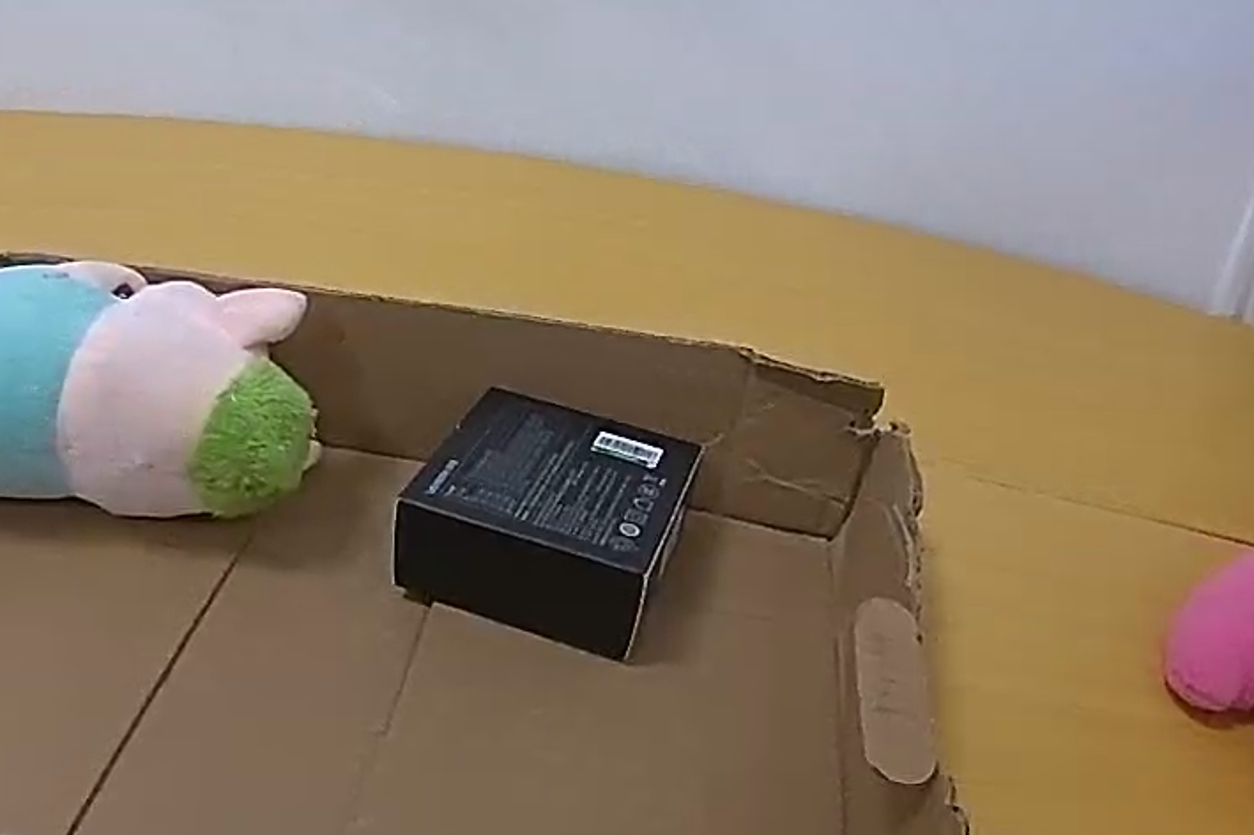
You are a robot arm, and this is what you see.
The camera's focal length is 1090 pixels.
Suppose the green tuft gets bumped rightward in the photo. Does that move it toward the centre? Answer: yes
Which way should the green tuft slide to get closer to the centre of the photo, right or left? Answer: right
